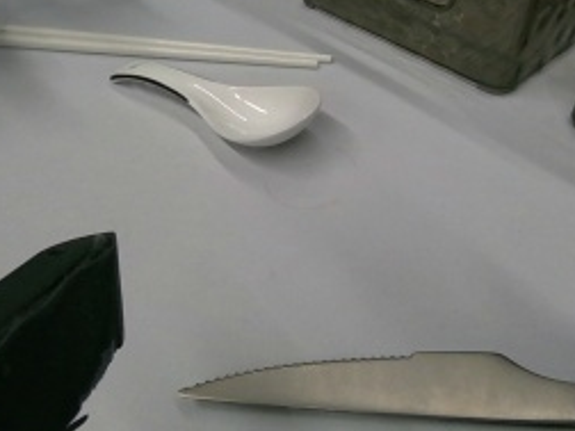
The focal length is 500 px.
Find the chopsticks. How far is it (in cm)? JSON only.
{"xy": [144, 46], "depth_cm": 29.4}
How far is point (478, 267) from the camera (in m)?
0.173
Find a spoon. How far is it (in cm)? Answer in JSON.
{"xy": [240, 103], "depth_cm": 22.7}
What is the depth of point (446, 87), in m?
0.241
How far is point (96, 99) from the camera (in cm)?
26.3
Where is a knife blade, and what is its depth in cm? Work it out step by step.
Location: (430, 386)
Opposite edges: (421, 416), (424, 352)
Apparent size = sqrt((424 - 421)**2 + (416 - 352)**2) = 64 px
Physical size ~ 1.9 cm
Depth = focal length * physical size / apparent size = 500 * 1.9 / 64 = 14.8 cm
